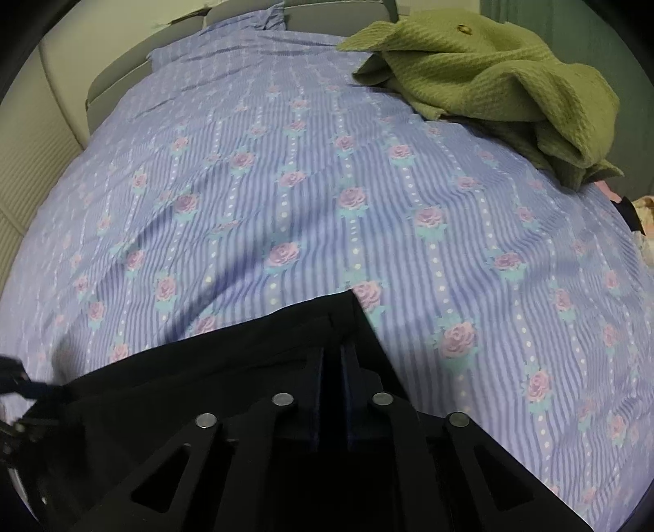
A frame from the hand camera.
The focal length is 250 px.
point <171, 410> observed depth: 109 mm
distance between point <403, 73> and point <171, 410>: 444 mm
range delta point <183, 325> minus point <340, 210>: -30 mm
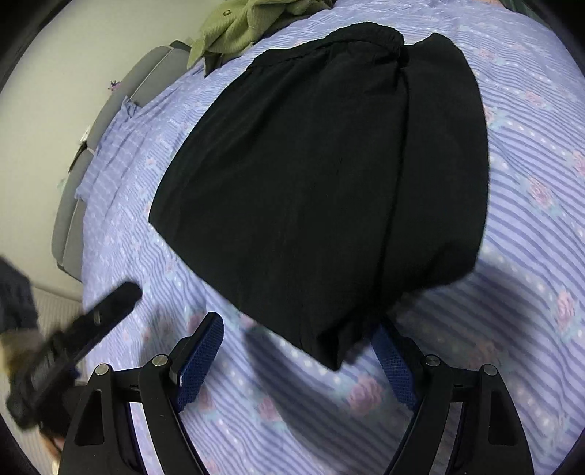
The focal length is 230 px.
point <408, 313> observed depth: 87 mm
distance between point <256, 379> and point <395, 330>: 79 mm
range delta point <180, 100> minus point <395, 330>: 536 mm
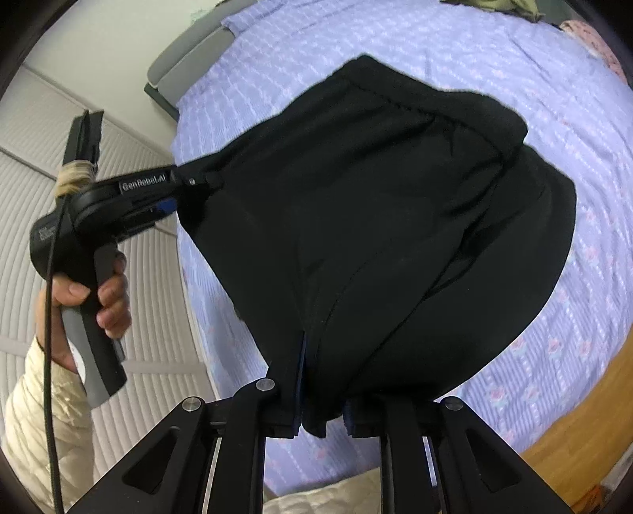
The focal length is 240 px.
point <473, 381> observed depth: 227 mm
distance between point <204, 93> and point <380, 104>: 1222 mm
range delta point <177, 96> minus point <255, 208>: 861 mm
